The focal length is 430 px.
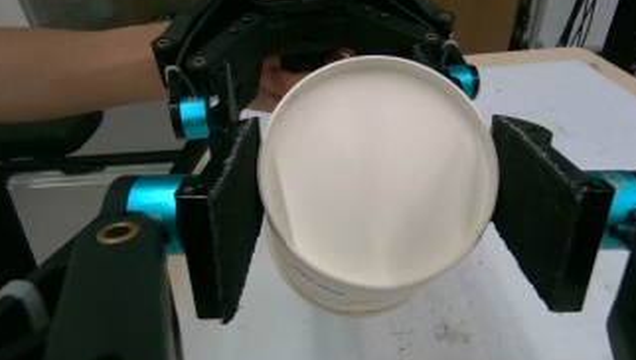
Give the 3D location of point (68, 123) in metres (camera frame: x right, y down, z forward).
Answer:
(-0.250, -0.057, 0.441)

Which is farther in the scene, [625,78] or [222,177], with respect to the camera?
[625,78]

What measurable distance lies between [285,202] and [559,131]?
43.5cm

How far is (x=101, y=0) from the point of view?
187.2cm

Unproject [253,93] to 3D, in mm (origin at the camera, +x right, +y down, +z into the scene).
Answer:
(-30, -40, 203)

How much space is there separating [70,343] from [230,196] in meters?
0.038

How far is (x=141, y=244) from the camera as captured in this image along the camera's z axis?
67mm

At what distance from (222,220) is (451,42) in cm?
14.4

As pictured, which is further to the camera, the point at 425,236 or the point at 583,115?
the point at 583,115

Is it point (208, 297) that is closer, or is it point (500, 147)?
point (208, 297)

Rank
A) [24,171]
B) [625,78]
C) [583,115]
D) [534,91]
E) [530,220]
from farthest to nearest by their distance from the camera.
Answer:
1. [24,171]
2. [625,78]
3. [534,91]
4. [583,115]
5. [530,220]

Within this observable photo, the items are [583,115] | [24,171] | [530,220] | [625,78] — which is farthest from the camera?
[24,171]

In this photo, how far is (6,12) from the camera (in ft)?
6.049

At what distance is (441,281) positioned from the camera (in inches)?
11.73

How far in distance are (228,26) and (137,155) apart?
4.580ft

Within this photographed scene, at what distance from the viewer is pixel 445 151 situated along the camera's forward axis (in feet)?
0.323

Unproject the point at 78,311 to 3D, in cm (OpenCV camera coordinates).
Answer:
(-3.0, 1.6, 5.5)

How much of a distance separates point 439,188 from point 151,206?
6.1 cm

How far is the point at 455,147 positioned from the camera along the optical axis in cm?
9.8

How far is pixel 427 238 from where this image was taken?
95mm

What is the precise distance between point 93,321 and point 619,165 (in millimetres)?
458

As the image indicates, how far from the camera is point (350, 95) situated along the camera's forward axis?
0.332ft

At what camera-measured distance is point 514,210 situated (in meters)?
0.095
